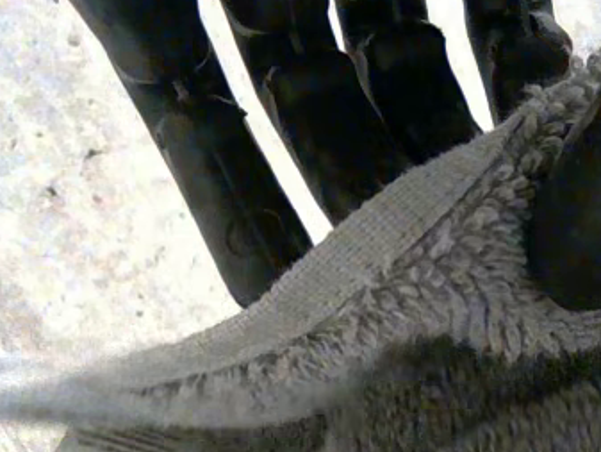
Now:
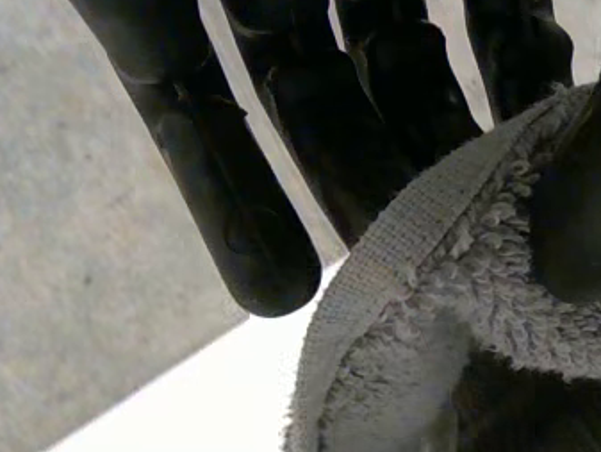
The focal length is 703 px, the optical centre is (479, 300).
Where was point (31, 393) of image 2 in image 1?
out of view
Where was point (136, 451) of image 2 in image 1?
out of view
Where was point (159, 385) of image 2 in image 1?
out of view
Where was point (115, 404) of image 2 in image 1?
out of view
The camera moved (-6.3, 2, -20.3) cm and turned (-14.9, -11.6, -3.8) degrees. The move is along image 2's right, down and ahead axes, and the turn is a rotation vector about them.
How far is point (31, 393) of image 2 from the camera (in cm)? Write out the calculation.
Same point in image 1: out of view, so can't triangulate
Depth ≈ 55.1 cm
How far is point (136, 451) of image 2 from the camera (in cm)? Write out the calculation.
Same point in image 1: out of view, so can't triangulate
Depth ≈ 50.4 cm
